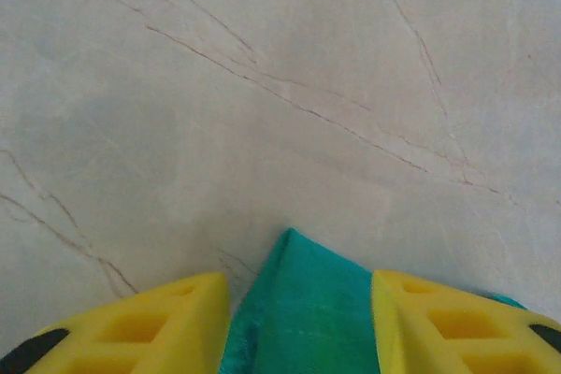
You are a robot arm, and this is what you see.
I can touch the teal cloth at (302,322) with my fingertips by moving 0.1 centimetres to the right, 1.1 centimetres down and 0.1 centimetres back.
